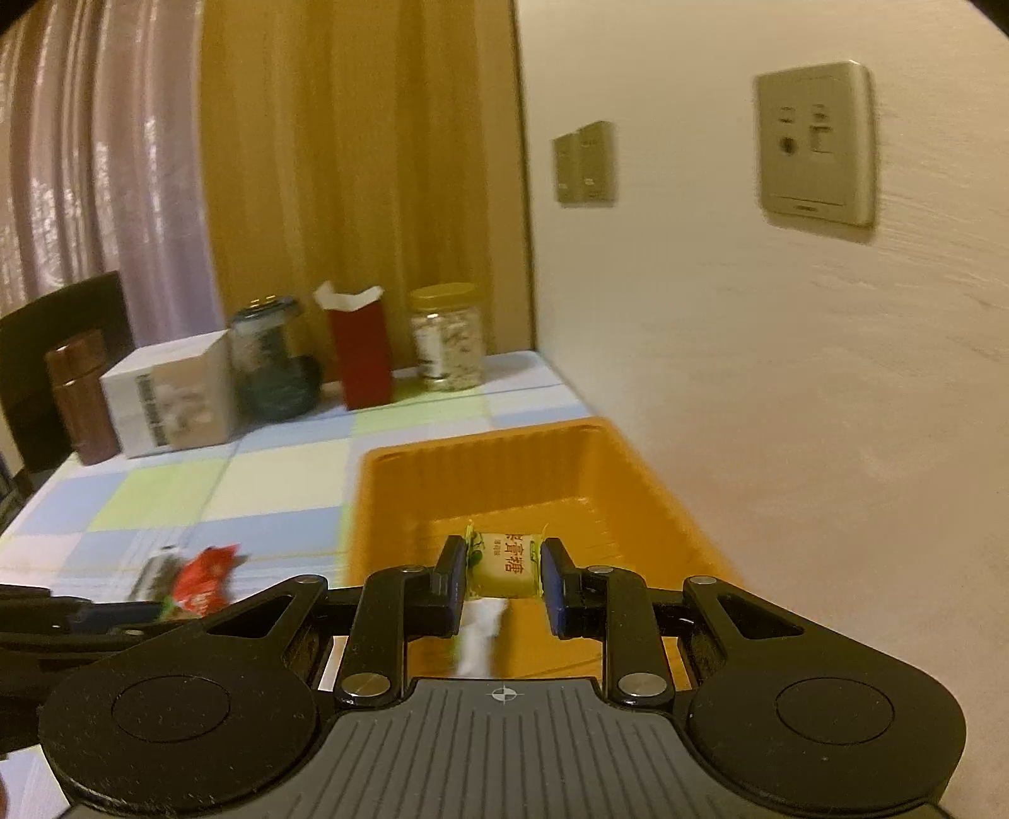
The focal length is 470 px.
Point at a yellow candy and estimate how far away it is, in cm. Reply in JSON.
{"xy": [508, 567], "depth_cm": 13.5}
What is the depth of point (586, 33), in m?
0.361
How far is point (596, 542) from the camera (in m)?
0.362
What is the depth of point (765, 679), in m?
0.053
